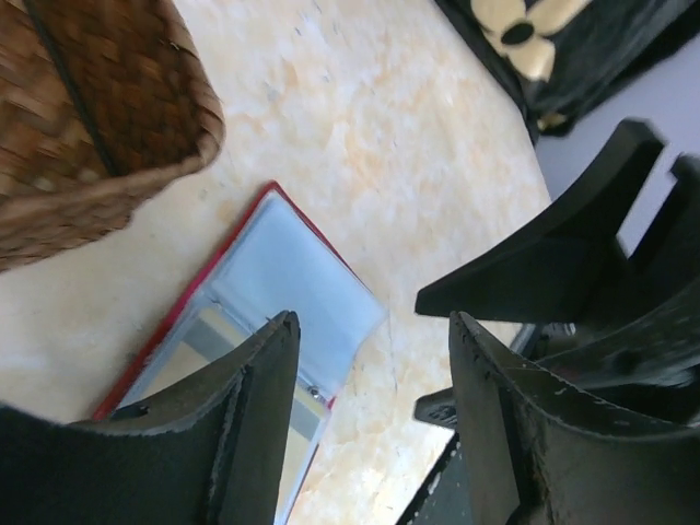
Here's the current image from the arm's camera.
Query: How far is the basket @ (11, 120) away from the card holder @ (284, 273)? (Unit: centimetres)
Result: approx. 12.7 cm
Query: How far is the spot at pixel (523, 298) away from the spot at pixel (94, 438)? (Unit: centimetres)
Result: approx. 20.0 cm
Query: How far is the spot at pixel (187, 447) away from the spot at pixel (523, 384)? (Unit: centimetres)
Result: approx. 6.0 cm
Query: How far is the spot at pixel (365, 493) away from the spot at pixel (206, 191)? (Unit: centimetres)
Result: approx. 18.9 cm
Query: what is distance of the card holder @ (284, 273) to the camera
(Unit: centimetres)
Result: approx. 24.5 cm
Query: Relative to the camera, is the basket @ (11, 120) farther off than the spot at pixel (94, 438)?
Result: yes
